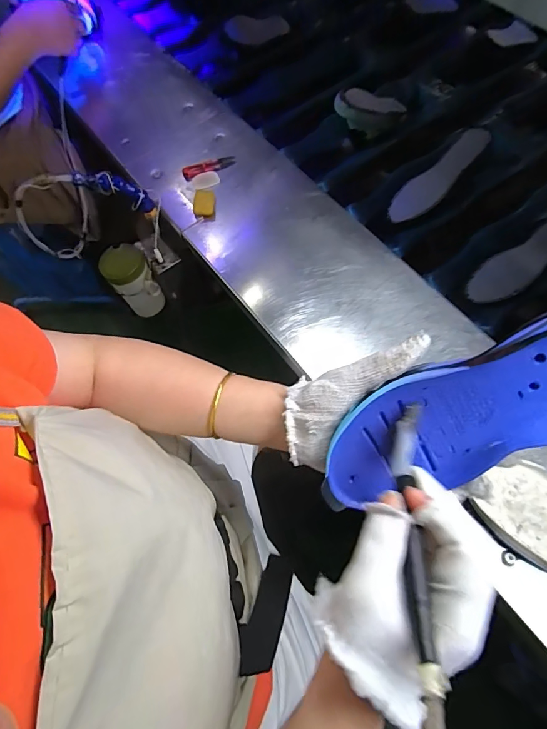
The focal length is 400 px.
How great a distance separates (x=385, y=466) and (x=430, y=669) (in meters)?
0.135

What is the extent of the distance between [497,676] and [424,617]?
1.098m

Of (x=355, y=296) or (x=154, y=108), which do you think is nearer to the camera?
(x=355, y=296)

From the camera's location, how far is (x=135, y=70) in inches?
32.45

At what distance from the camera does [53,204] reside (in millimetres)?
887

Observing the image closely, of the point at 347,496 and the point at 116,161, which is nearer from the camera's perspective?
the point at 347,496

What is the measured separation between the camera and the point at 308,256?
629 mm

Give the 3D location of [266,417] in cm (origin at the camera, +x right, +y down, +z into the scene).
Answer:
(-0.6, 4.4, 33.6)

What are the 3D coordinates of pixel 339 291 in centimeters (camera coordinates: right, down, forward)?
(10.0, -11.1, 60.0)

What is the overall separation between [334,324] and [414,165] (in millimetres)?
375

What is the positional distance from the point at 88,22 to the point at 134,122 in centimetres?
27.0

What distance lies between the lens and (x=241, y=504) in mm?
449

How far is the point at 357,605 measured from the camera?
22.0 centimetres

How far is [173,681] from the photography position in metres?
0.204

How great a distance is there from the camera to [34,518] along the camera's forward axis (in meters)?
0.182

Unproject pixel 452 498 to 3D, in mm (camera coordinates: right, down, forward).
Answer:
(112, 84, 252)

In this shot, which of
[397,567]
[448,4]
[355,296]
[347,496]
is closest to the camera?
[397,567]

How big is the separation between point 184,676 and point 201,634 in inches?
0.87

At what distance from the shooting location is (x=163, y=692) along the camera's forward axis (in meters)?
0.197

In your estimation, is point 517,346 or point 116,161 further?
point 116,161

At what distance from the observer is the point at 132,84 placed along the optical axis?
82.0cm

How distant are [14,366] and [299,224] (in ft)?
1.696

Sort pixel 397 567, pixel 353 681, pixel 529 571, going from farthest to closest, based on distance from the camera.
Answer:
pixel 529 571 > pixel 397 567 > pixel 353 681
